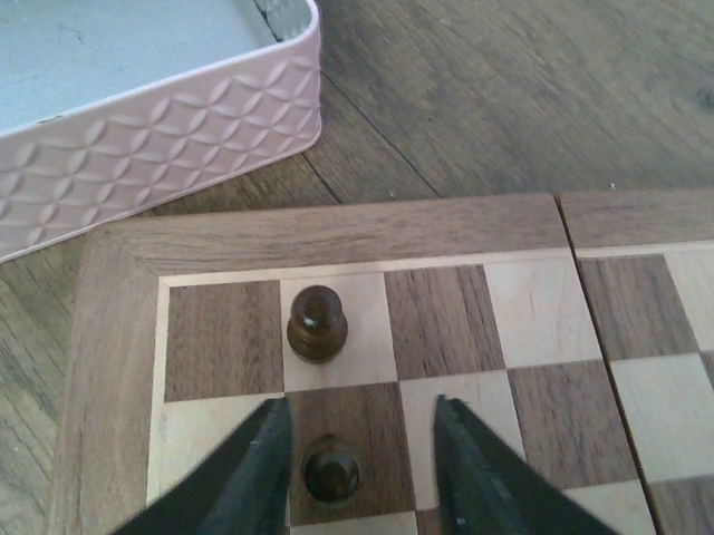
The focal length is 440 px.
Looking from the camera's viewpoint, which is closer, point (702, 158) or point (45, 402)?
point (45, 402)

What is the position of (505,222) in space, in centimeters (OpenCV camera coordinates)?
(4.7, -1.4, 13.4)

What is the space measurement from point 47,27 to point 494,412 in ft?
0.73

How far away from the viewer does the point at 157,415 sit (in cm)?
10.7

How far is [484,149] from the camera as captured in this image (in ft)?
0.58

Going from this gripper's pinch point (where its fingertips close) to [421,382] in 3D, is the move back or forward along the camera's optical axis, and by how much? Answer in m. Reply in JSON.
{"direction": "forward", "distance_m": 0.019}

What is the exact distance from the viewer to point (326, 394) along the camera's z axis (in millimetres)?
112

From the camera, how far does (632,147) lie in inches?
7.19

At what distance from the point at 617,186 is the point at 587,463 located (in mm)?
115

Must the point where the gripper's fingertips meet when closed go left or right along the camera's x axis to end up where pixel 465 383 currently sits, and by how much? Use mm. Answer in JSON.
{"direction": "right", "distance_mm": 28}

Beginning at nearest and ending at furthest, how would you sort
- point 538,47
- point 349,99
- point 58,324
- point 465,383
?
point 465,383
point 58,324
point 349,99
point 538,47

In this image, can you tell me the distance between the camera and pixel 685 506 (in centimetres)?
10.8

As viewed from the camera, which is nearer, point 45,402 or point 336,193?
point 45,402

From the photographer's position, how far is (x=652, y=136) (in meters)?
0.19

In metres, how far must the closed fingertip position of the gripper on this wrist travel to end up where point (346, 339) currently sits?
0.03

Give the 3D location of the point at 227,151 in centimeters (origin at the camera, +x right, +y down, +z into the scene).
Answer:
(-4.3, -4.0, 14.7)

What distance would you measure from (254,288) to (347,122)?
0.09 meters

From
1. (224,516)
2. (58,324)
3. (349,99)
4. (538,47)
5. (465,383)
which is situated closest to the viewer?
(224,516)

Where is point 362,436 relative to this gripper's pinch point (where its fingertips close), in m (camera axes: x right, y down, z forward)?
(0.000, 0.008, 0.013)

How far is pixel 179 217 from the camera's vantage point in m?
0.13

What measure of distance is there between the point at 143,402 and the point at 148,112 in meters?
0.08

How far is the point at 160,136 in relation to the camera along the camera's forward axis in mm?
128

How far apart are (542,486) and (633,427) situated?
7.5 cm

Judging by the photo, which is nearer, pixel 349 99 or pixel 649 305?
pixel 649 305

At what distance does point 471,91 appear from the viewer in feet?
0.61

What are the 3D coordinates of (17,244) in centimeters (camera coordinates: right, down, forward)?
(-10.9, -0.7, 13.9)
